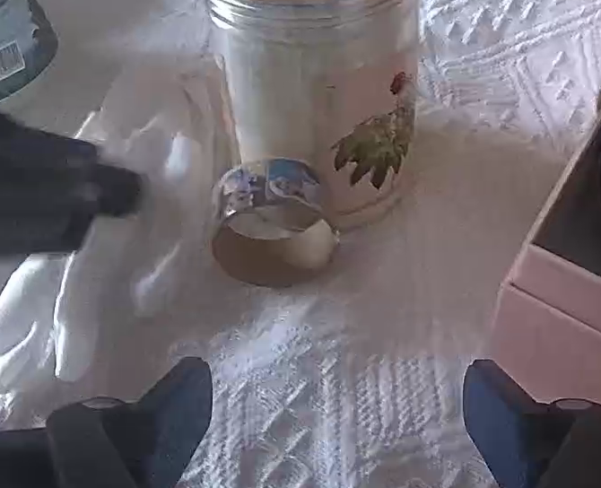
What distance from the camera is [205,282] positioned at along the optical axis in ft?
0.803

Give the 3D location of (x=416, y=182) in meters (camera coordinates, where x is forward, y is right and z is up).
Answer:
(0.269, 0.047, 0.025)

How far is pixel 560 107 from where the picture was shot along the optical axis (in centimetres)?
29.1

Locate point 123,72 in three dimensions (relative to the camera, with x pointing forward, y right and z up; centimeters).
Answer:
(33.3, -9.3, 8.9)

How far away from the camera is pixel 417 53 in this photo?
225 mm

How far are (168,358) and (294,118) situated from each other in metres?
0.092

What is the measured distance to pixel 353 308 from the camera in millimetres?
233

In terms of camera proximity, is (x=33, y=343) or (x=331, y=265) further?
(x=331, y=265)

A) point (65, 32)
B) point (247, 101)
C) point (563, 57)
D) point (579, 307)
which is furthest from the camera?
point (65, 32)

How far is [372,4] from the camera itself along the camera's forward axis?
191 mm

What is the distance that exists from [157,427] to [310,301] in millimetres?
143

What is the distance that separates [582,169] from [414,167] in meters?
0.095

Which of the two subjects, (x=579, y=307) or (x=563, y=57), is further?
(x=563, y=57)

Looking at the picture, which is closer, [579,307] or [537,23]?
[579,307]

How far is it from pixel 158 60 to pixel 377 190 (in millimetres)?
162

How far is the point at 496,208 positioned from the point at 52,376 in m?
0.179

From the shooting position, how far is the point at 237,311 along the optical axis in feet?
0.776

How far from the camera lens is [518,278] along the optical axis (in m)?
0.166

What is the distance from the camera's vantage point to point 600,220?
223mm

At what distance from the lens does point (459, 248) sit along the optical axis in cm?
24.6

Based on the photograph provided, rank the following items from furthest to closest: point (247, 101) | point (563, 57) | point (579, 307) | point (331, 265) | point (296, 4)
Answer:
point (563, 57) > point (331, 265) > point (247, 101) > point (296, 4) > point (579, 307)

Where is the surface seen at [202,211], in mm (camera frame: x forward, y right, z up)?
(261, -39, 13)

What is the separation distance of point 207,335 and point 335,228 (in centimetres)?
6.2
